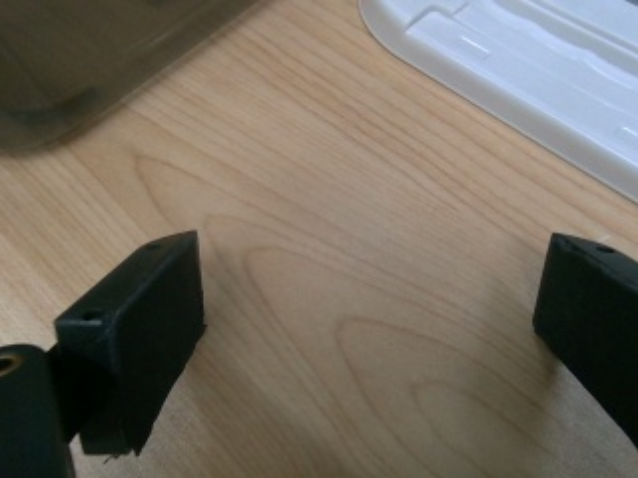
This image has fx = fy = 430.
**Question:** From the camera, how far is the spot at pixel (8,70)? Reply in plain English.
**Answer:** From the lens, the spot at pixel (8,70) is about 11.1 cm away.

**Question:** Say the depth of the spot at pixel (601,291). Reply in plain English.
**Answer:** The spot at pixel (601,291) has a depth from the camera of 7.1 cm.

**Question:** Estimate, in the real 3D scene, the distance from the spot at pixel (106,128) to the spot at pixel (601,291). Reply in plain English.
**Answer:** The distance of the spot at pixel (106,128) from the spot at pixel (601,291) is about 13.3 cm.

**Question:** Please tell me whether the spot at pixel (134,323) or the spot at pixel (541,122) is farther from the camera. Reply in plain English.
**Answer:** Between the spot at pixel (541,122) and the spot at pixel (134,323), the one that lies farther from the camera is the spot at pixel (541,122).

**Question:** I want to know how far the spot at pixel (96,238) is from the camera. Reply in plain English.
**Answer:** From the viewpoint of this photo, the spot at pixel (96,238) is 11.4 cm away.

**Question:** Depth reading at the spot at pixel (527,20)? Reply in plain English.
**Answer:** Along the camera's viewing axis, the spot at pixel (527,20) is 13.7 cm out.

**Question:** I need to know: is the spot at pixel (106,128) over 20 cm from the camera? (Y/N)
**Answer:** N.

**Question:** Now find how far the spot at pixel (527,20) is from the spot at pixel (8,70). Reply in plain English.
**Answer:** A straight line from the spot at pixel (8,70) to the spot at pixel (527,20) would be 15.1 cm long.

